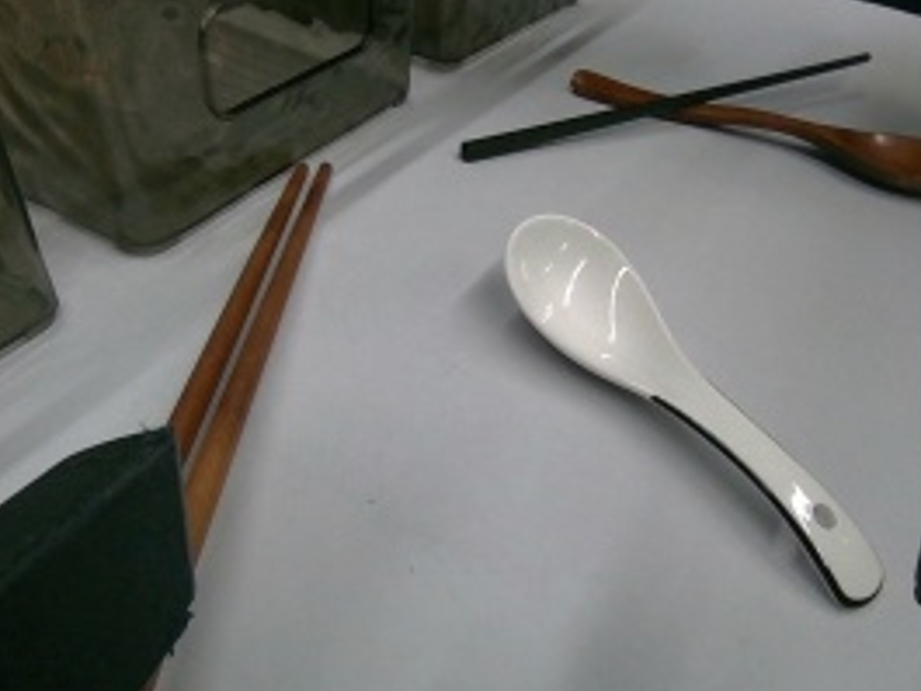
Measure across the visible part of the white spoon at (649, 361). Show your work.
Real size ≈ 13.3 cm
Opposite edges: (517, 229), (879, 590)
Apparent size = √((879 − 517)² + (590 − 229)²) = 511 px
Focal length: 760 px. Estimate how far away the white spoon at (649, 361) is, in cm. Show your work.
Distance = focal length × real size / apparent size = 760 × 13.3 / 511 = 19.8 cm
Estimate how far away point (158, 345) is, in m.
0.203
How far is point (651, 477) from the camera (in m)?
0.194
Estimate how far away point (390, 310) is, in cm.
22.5
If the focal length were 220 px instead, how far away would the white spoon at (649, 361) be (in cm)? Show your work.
Distance = focal length × real size / apparent size = 220 × 13.3 / 511 = 5.7 cm
